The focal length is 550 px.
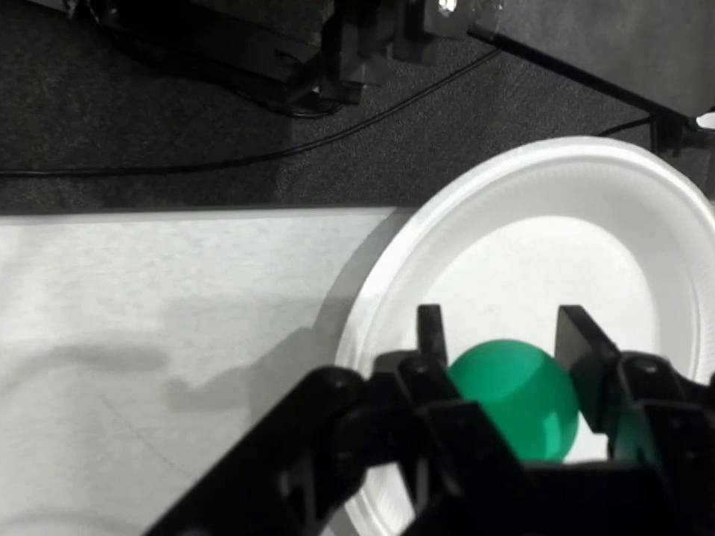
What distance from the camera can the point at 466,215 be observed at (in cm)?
22.6

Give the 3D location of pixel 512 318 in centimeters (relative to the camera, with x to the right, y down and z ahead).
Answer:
(7.6, 2.4, 26.1)

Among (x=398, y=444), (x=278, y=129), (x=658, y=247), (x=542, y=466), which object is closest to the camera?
(x=542, y=466)

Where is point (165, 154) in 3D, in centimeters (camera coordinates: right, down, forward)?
(-32.1, -19.1, 94.4)

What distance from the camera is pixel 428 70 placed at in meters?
1.055

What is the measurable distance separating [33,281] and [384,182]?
895 mm

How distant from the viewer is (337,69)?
260mm

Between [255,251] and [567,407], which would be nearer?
[567,407]

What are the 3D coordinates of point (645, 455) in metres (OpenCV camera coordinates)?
(0.050, 0.033, 0.091)

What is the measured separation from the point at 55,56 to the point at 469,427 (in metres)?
0.988

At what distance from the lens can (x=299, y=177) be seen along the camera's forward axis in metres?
1.013

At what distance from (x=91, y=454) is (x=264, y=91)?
0.838m

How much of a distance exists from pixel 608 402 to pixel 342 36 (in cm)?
19.6

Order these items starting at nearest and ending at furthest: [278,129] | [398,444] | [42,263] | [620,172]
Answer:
[398,444] < [42,263] < [620,172] < [278,129]

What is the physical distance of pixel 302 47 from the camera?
2.942 ft

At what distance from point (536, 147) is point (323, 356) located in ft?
0.412

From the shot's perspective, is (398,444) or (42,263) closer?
(398,444)

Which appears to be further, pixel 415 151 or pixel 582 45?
pixel 415 151

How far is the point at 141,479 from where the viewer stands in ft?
0.734

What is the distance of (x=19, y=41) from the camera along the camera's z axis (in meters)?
0.863

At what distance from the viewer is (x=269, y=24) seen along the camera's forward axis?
92.6cm

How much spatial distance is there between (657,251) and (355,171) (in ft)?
2.662

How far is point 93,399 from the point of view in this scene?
21.3 cm
